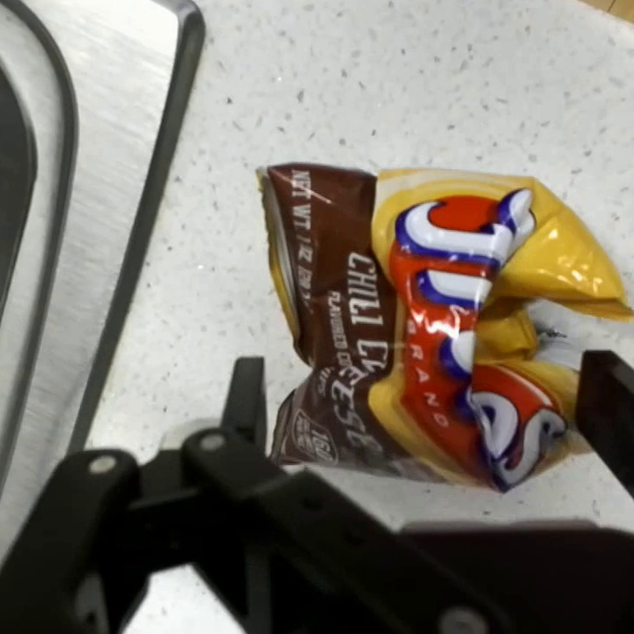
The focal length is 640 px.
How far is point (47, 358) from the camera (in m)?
0.256
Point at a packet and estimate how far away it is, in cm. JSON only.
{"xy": [431, 401], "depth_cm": 16.1}
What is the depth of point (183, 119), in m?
0.217
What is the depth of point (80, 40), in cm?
21.2
